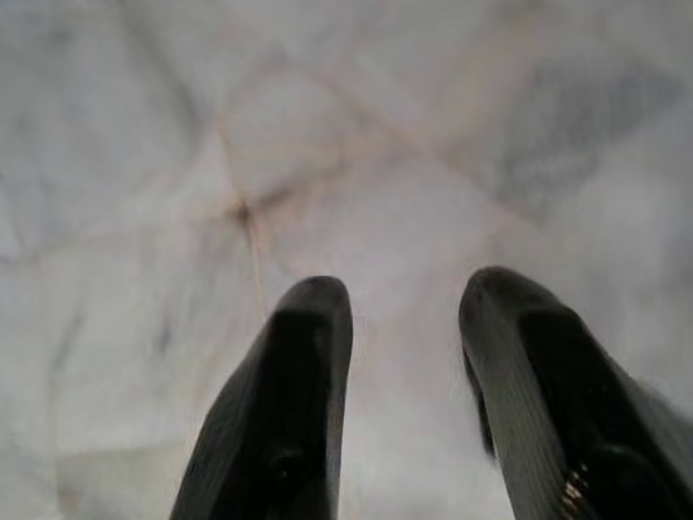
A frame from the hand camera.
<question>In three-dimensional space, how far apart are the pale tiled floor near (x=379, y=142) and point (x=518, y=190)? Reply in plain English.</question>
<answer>approx 19.7 cm</answer>
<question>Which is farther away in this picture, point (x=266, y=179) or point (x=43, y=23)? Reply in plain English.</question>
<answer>point (x=43, y=23)</answer>
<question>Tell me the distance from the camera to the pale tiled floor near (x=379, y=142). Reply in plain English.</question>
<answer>About 70.4 cm.</answer>
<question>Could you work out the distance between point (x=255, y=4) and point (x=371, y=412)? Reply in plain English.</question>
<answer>I get 62.9 cm.</answer>
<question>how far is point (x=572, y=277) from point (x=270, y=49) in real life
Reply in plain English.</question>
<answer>Looks like 54.6 cm.</answer>
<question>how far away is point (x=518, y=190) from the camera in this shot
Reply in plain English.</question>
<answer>Somewhere near 64.2 cm.</answer>
